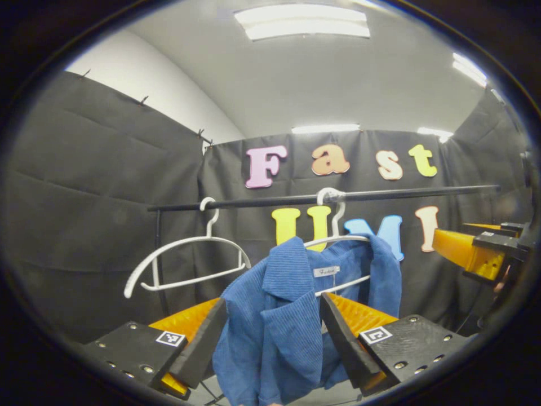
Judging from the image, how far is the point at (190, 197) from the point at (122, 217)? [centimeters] Around 54.2 centimetres.
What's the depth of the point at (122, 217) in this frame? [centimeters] Around 67.8 centimetres.
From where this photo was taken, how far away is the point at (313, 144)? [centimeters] Around 118.3 centimetres.
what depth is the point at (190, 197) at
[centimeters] Around 116.8 centimetres.
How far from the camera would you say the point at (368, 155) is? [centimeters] Around 102.4 centimetres.
